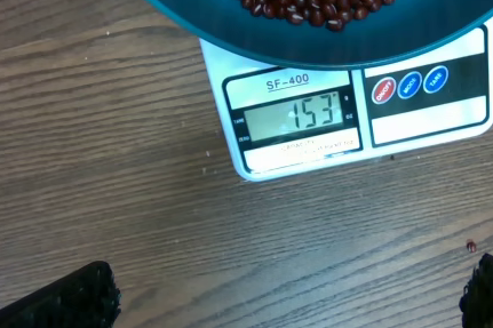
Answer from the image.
### In the image from the wrist camera, what shift lines the gripper up on the display at <311, 112> (cm)?
0.7 to the right; 0.2 up

### Along the line the hand is pointing, how far ahead of the fingertips does the display at <311, 112> lie (cm)? Just the number.
12.3

